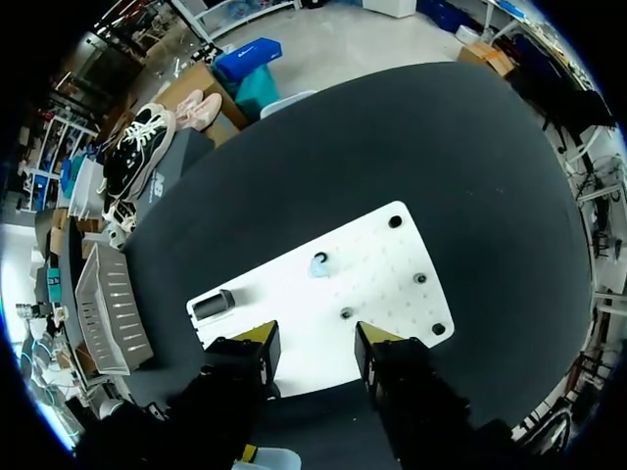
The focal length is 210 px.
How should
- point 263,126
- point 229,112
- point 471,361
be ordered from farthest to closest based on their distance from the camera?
1. point 229,112
2. point 263,126
3. point 471,361

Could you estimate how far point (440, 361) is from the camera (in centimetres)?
18.1

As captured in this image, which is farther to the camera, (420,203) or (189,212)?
(189,212)

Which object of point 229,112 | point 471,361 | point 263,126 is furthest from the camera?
point 229,112

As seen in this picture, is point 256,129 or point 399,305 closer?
point 399,305

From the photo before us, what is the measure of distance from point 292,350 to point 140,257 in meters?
0.318

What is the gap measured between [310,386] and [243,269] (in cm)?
15.9

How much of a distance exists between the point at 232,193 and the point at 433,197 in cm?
23.7

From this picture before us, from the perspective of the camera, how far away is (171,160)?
0.428 m

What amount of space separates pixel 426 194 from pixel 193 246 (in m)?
0.297

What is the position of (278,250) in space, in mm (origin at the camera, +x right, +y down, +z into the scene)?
(-43, 5, 222)

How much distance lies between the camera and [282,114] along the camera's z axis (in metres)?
0.235

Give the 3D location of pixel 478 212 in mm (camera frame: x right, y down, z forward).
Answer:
(185, -38, 184)

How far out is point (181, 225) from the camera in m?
0.254

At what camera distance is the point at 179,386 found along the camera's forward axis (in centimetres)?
24.6

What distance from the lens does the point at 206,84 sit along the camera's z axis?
579 millimetres

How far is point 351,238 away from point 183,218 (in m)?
0.236

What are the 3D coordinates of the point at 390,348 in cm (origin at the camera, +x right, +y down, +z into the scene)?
(3.3, 4.7, 8.2)

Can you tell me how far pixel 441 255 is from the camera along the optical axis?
0.625 ft

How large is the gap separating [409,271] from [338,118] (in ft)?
0.644

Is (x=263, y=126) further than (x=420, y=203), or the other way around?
(x=263, y=126)

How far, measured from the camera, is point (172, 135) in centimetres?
42.1

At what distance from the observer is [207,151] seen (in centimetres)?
50.9
